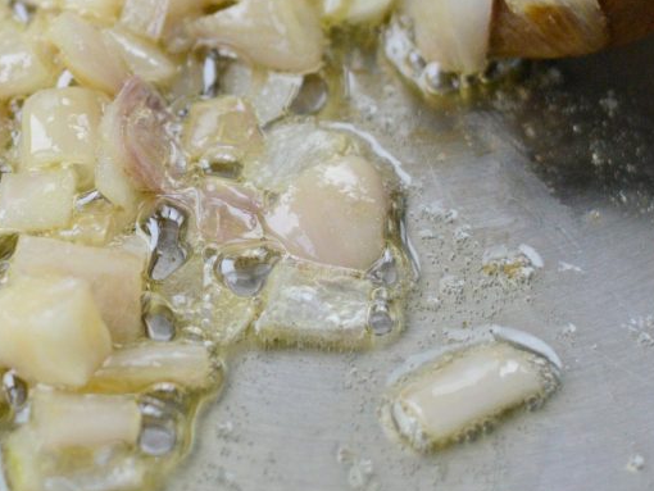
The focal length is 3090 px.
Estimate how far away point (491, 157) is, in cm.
20.9
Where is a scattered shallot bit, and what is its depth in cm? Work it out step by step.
Position in the image: (468, 390)
Edges: (387, 422), (550, 360)
Size in pixels = sqrt((550 - 387)^2 + (422 - 360)^2) = 174 px
Actual size: about 1.1 cm
Depth = focal length * actual size / size in pixels = 3090 * 1.1 / 174 = 19.5 cm
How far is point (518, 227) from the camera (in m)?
0.21
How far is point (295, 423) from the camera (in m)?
0.20
